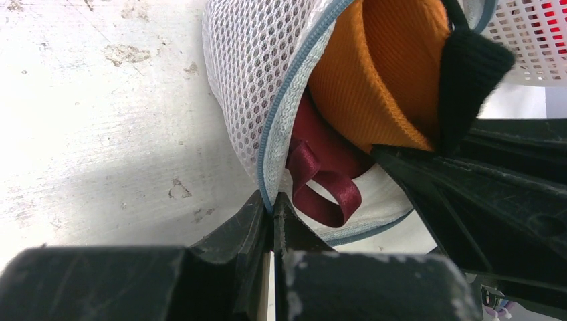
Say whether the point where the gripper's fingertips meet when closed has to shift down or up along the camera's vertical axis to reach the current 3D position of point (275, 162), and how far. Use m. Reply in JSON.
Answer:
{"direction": "up", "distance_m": 0.018}

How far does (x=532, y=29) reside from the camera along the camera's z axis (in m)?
0.304

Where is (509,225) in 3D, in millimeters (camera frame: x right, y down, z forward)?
(96, 26, 120)

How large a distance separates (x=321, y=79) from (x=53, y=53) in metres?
0.129

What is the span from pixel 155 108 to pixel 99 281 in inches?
5.83

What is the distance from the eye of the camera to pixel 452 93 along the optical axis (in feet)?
0.328

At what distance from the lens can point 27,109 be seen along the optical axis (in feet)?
0.437

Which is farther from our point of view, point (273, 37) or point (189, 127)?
point (189, 127)

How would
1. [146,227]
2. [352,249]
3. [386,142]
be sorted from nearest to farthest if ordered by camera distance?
[386,142] → [146,227] → [352,249]

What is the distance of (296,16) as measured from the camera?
0.337 feet

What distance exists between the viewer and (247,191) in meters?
0.196

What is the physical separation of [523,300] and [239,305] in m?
0.140

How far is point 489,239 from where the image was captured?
0.132 m

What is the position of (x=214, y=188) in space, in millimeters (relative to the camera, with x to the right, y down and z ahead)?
(-42, 16, 184)

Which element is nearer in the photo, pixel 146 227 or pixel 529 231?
pixel 529 231

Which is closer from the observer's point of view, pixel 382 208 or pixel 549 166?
pixel 549 166

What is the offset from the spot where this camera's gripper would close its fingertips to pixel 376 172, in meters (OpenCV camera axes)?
(0.059, -0.012, 0.014)

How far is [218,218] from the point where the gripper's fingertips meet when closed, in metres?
0.053

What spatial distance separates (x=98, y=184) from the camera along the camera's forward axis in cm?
14.9

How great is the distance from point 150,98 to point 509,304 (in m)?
0.532

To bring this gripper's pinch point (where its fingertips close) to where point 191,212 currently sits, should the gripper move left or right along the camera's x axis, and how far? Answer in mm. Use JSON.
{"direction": "left", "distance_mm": 50}

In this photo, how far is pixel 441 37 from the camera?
0.093 metres

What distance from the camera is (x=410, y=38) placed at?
0.101 metres

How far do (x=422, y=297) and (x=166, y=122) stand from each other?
163 millimetres

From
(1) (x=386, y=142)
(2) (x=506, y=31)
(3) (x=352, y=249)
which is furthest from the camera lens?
(2) (x=506, y=31)

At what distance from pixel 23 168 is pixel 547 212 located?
0.220 meters

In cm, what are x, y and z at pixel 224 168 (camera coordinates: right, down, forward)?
(-3.7, 0.3, 18.6)
